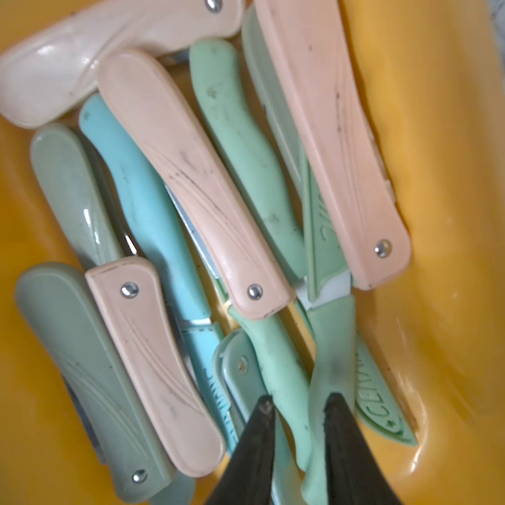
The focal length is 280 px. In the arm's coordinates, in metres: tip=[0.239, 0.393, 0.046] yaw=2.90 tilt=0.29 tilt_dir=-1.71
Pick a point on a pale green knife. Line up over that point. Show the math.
Pale green knife: at (283, 362)
Going straight down, the gripper lands at: (295, 381)
Gap right in the image ≈ -0.005 m
Gap up in the image ≈ 0.007 m
Image right, in the arm's axes = (cos(yaw), sin(yaw)) = (cos(2.90), sin(2.90)) = (-0.971, 0.239)
Image up, in the arm's axes = (-sin(yaw), cos(yaw)) = (-0.239, -0.971)
Move = gap right · image right + gap up · image up = -0.005 · (-0.971, 0.239) + 0.007 · (-0.239, -0.971) = (0.003, -0.008) m
Goal = tip + move = (0.239, 0.393) + (0.003, -0.008) = (0.242, 0.385) m
Distance to move = √(0.003² + (-0.008)²) = 0.009 m
Lined up before moving (within 0.02 m)? 0.009 < 0.02, so yes
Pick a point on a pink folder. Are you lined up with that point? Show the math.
Pink folder: at (193, 183)
Going straight down, the gripper lands at: (295, 381)
Gap right in the image ≈ -0.036 m
Gap up in the image ≈ 0.070 m
Image right, in the arm's axes = (cos(yaw), sin(yaw)) = (cos(2.90), sin(2.90)) = (-0.971, 0.239)
Image up, in the arm's axes = (-sin(yaw), cos(yaw)) = (-0.239, -0.971)
Move = gap right · image right + gap up · image up = -0.036 · (-0.971, 0.239) + 0.070 · (-0.239, -0.971) = (0.018, -0.077) m
Goal = tip + move = (0.239, 0.393) + (0.018, -0.077) = (0.257, 0.316) m
Distance to move = √(0.018² + (-0.077)²) = 0.079 m
Lined up (within 0.02 m)? 0.079 ≥ 0.02, so no
